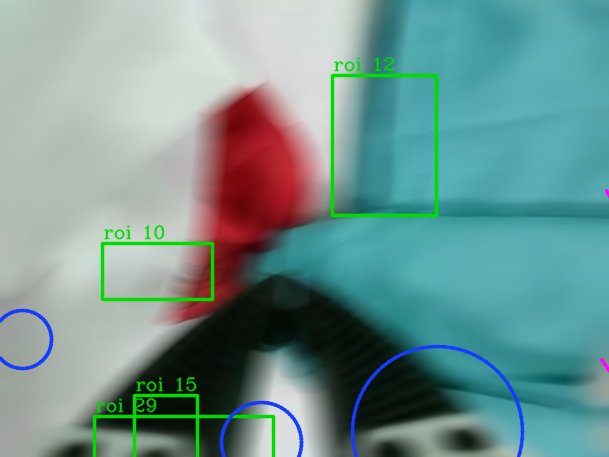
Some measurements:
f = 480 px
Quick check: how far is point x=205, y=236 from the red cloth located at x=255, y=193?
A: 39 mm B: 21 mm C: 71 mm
B: 21 mm
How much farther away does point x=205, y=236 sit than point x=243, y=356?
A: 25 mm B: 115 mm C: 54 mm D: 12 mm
C: 54 mm
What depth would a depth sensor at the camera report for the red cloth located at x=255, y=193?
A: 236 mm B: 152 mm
B: 152 mm
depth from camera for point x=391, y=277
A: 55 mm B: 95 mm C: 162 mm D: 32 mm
C: 162 mm
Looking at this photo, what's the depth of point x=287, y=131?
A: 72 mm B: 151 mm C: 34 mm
B: 151 mm
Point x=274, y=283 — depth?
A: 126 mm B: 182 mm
A: 126 mm
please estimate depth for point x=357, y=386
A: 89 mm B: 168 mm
A: 89 mm
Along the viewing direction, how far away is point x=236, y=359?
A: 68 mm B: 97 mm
B: 97 mm
